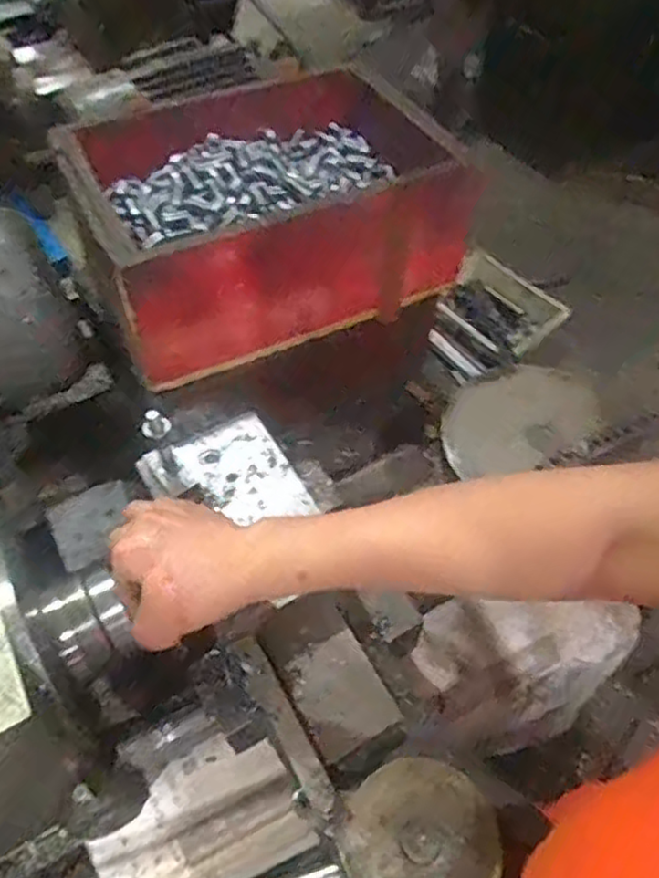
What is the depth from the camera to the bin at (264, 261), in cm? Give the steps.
Edge pixels: (87, 266), (466, 150)
Physical size parallel to the image plane: about 40.8 cm
Size in the image = sqrt((466 - 87)^2 + (266 - 150)^2) = 396 px
Focal length: about 700 px
Distance = focal length * physical size / size in the image = 700 * 40.8 / 396 = 72.1 cm
